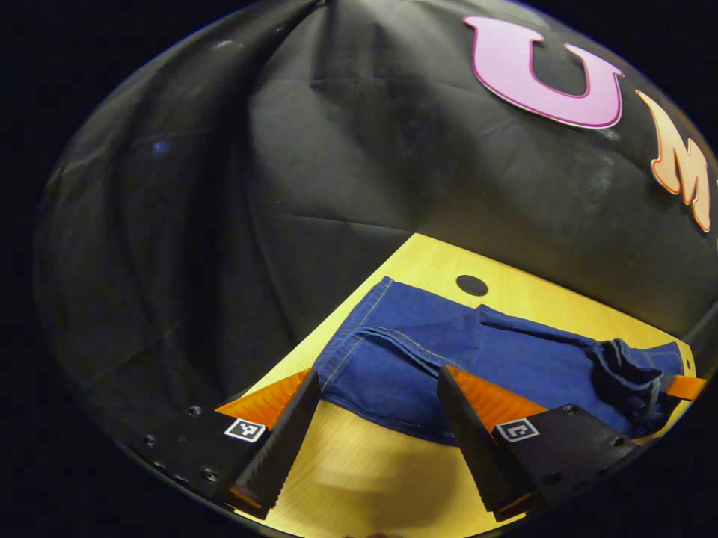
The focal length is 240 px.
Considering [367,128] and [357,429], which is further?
[367,128]

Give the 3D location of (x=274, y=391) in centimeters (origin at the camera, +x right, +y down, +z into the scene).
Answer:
(-4.8, 7.5, 11.0)

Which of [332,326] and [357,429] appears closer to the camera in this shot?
[357,429]

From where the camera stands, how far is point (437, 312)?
0.25 meters

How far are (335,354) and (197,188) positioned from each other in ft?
1.22

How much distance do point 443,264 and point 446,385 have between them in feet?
0.91

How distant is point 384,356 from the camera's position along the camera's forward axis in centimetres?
19.3

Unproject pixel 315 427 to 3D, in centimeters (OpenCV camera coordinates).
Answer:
(-3.5, 12.8, 13.4)

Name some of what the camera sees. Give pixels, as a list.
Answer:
- table (383,479)

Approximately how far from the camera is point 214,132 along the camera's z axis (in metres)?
0.29

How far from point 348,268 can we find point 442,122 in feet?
1.22

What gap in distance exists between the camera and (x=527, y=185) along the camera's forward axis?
0.944 feet

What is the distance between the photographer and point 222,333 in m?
0.46

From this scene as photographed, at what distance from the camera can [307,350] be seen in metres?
0.19

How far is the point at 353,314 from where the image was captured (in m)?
0.24

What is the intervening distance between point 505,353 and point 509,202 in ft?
0.90

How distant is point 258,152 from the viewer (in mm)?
396

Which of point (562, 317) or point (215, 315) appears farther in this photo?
point (215, 315)
